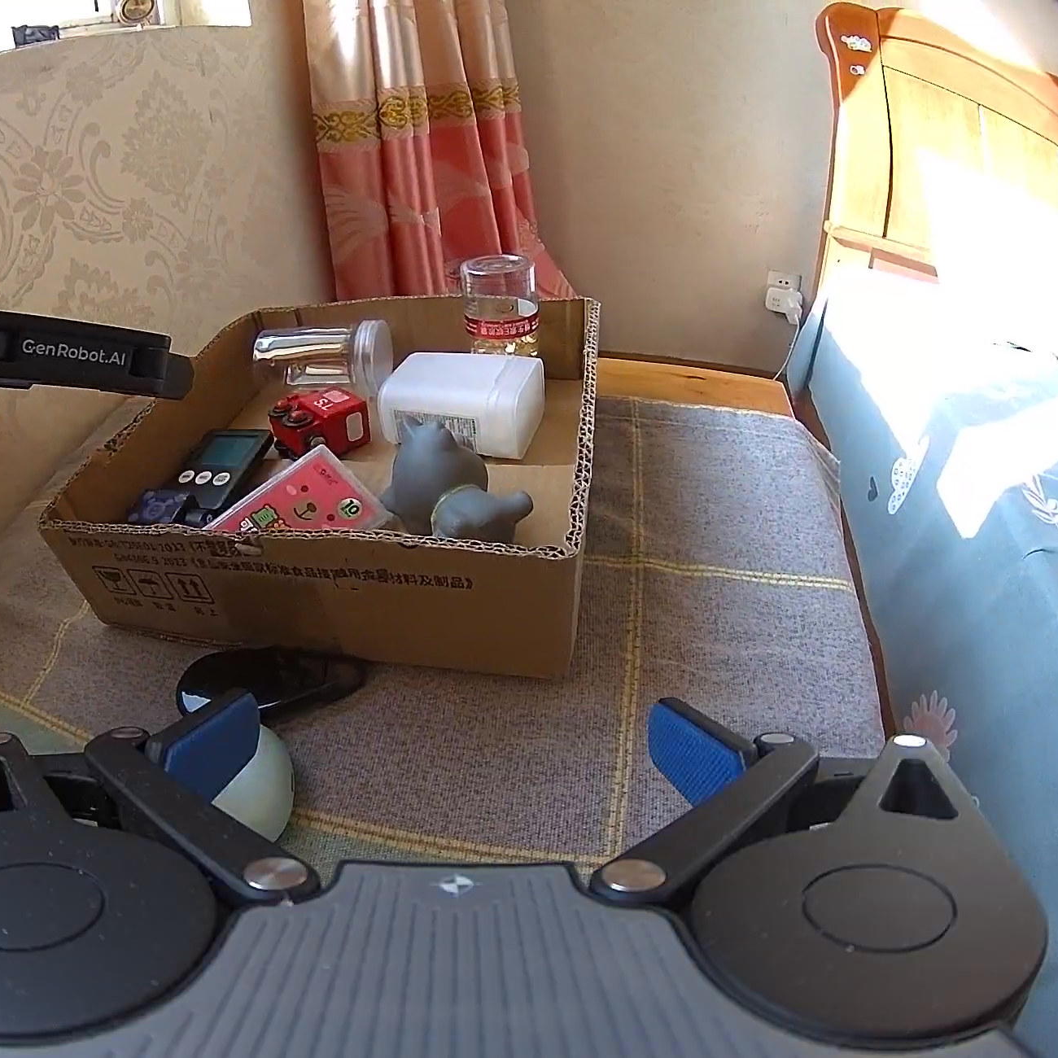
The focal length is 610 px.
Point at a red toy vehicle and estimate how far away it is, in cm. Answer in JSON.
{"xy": [329, 417], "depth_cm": 33.8}
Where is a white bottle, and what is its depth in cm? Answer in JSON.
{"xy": [487, 402], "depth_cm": 31.4}
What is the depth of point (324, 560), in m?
0.217
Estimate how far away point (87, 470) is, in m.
0.274
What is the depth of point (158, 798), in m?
0.067
